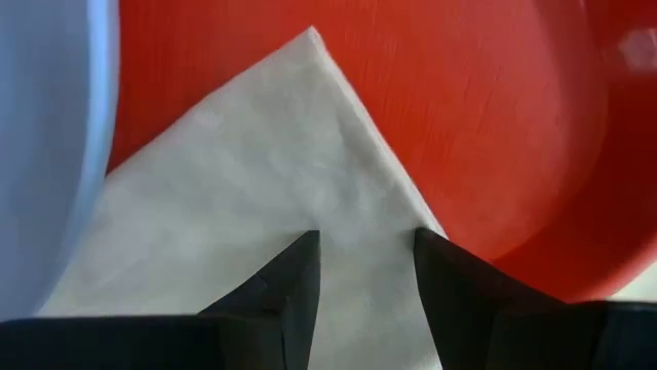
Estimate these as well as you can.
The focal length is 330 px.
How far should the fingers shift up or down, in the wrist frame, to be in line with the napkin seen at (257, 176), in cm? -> up by 2.3
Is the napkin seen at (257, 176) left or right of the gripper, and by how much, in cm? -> left by 3.5
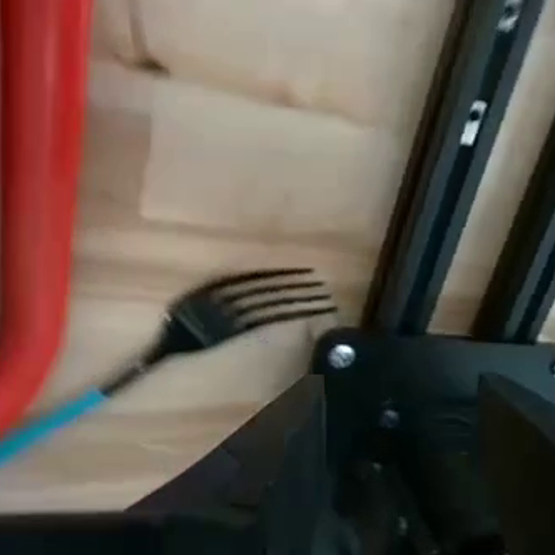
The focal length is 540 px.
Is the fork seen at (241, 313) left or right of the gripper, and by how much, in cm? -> left by 5.2
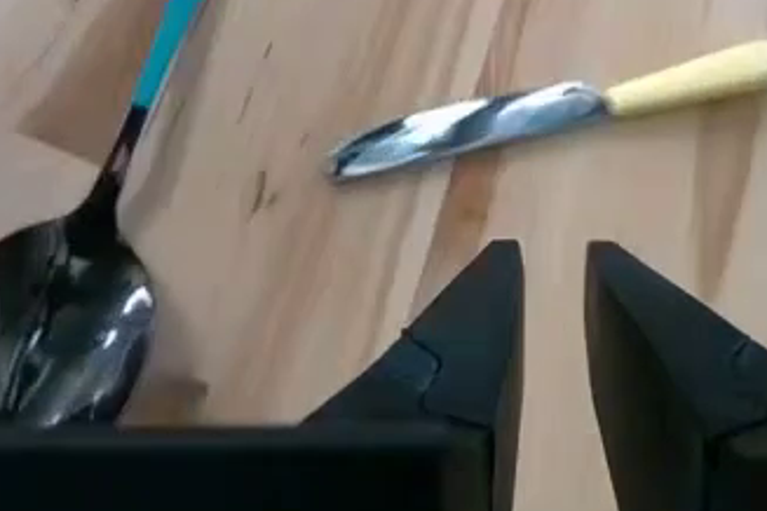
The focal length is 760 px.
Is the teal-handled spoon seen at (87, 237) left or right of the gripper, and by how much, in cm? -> left by 10.1
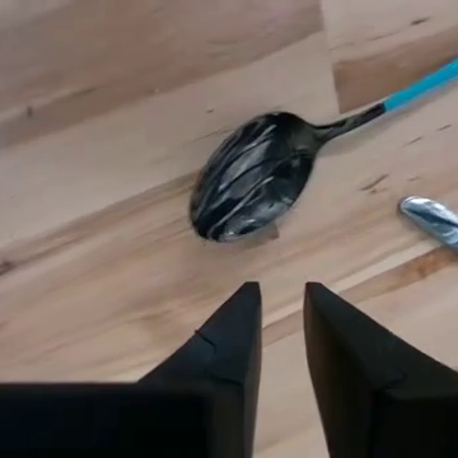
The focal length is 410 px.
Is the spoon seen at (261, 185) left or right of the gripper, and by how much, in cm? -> left by 0.6
